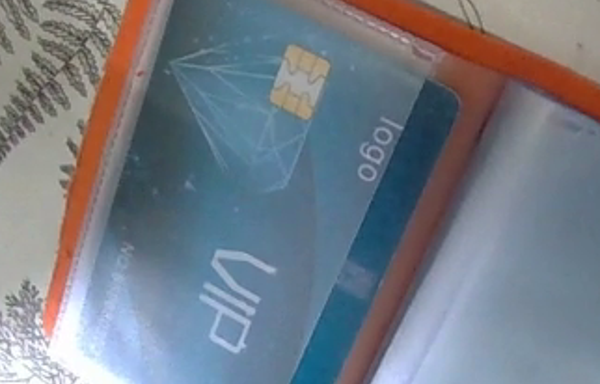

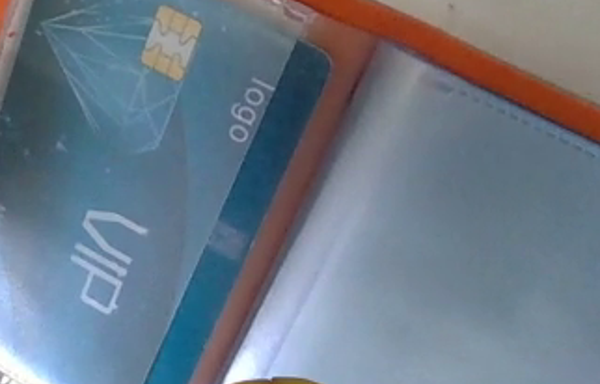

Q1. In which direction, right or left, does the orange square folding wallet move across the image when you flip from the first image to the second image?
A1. Left

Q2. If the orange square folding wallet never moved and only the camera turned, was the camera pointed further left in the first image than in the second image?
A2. Yes

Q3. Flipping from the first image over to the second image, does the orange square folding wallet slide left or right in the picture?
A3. Left

